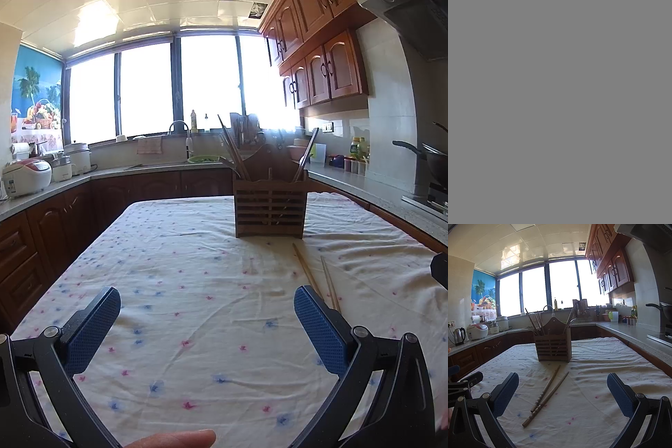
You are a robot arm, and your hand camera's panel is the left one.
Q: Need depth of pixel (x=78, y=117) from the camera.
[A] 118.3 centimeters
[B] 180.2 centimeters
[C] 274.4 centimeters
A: [B] 180.2 centimeters
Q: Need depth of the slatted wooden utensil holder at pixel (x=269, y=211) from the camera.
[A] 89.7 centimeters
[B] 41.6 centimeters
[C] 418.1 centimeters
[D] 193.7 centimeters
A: [B] 41.6 centimeters
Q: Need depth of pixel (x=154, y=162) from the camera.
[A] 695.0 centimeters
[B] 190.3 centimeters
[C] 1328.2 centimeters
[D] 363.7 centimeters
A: [B] 190.3 centimeters
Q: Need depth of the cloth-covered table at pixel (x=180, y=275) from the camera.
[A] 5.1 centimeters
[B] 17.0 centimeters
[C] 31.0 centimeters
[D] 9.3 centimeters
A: [C] 31.0 centimeters
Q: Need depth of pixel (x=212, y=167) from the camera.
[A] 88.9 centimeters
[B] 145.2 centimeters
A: [B] 145.2 centimeters
